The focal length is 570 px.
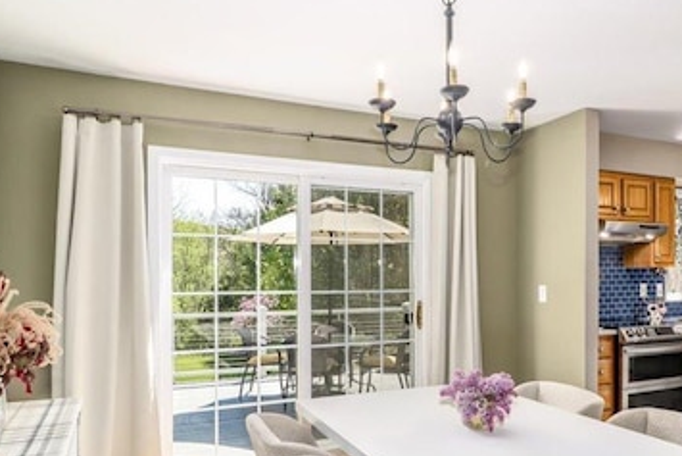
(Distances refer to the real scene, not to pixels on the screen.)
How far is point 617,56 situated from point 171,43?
2222 millimetres

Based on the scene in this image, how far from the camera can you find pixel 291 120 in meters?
3.92

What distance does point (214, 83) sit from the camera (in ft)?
12.0

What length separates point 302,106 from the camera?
156 inches

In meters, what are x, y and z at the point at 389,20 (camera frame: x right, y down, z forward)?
(0.23, -0.90, 2.64)

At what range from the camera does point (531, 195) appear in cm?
425

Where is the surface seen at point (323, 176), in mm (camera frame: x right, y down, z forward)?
(-92, -334, 3997)

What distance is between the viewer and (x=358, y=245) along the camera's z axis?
4.05 metres

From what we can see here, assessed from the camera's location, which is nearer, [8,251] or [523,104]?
[523,104]

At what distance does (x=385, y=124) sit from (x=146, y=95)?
201 cm

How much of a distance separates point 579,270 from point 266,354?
7.08ft

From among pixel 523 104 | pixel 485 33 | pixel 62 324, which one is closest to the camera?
pixel 523 104

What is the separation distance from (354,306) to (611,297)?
7.71 feet

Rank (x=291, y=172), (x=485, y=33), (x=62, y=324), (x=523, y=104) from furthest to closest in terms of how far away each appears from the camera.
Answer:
(x=291, y=172) > (x=62, y=324) > (x=485, y=33) > (x=523, y=104)

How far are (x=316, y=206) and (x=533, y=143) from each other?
171 centimetres

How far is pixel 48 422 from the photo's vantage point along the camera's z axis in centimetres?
224

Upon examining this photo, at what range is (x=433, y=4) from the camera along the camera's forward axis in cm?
246

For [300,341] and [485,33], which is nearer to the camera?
[485,33]

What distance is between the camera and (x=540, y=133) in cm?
419

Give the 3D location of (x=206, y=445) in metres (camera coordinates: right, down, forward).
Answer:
(-0.84, 1.39, 3.70)

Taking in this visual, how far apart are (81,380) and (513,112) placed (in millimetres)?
2648

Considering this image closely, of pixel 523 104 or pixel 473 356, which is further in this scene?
pixel 473 356

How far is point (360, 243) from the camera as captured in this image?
4058 millimetres
